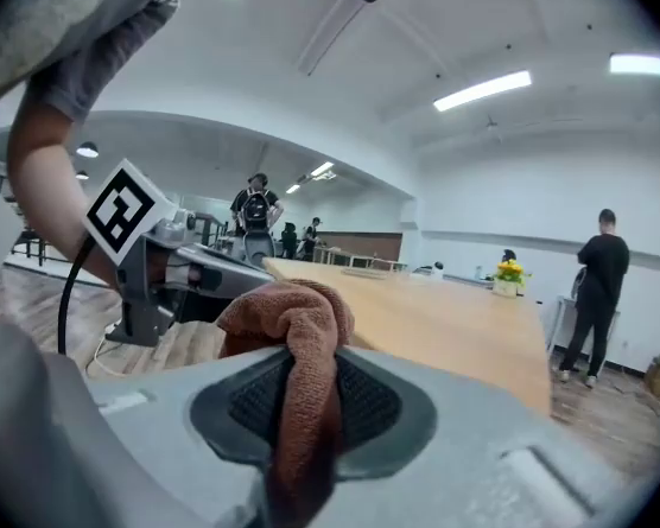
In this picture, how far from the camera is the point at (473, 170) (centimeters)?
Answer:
It's 240.8 cm away.
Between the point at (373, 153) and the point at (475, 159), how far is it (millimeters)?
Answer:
The distance is about 1812 mm.
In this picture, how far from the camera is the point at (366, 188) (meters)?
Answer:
I'd estimate 4.811 m.
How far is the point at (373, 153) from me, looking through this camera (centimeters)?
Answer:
The point at (373, 153) sits about 263.5 cm away.
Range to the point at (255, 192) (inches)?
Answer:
67.4 in.
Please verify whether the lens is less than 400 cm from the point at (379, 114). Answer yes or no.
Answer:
yes
